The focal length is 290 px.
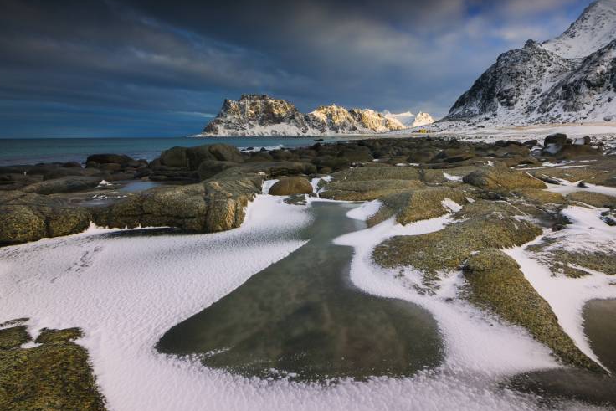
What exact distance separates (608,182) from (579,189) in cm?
134

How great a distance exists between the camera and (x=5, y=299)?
480 centimetres

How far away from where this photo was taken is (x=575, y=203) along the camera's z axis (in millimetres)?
7723

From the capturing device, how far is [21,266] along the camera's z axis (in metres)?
6.00

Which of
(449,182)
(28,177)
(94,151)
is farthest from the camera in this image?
(94,151)

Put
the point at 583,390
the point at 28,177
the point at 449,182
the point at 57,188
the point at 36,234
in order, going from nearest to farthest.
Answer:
the point at 583,390, the point at 36,234, the point at 449,182, the point at 57,188, the point at 28,177

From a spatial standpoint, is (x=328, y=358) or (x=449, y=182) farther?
(x=449, y=182)

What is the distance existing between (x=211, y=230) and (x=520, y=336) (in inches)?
276

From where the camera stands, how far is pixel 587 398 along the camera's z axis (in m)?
2.60

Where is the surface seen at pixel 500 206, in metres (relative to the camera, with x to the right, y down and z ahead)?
(5.27, 0.03, 7.67)

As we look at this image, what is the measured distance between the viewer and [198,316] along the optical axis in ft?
14.2

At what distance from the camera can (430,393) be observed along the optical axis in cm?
280

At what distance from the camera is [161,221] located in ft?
27.0

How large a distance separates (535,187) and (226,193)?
37.8ft

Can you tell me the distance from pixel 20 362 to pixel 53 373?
1.30 feet

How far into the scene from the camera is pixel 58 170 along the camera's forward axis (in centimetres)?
1976

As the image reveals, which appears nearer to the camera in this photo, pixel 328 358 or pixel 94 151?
pixel 328 358

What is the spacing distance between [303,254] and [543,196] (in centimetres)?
817

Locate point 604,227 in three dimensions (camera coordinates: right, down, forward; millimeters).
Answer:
(6471, 476, 6032)

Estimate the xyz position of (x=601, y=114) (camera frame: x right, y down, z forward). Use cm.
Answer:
(6768, -2100, 6419)

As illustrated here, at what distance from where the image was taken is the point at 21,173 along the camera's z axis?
65.0 feet

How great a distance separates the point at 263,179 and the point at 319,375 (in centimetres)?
1292
